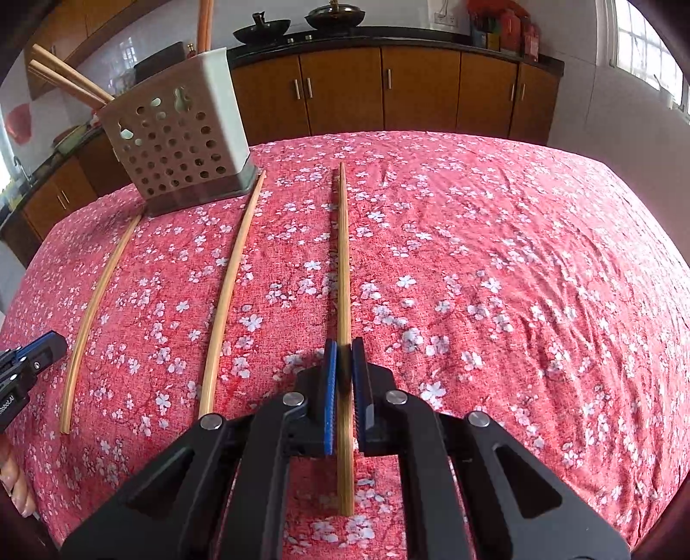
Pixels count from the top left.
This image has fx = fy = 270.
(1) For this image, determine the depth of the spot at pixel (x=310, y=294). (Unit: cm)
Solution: 15.0 centimeters or so.
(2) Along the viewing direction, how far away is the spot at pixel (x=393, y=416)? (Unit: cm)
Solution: Close to 6.7 centimeters.
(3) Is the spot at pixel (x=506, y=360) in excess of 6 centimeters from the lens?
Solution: yes
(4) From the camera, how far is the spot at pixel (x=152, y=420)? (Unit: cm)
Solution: Roughly 10.4 centimeters from the viewpoint.
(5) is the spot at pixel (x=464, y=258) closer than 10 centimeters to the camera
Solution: no
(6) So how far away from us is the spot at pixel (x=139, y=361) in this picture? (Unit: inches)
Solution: Roughly 5.0 inches from the viewpoint.
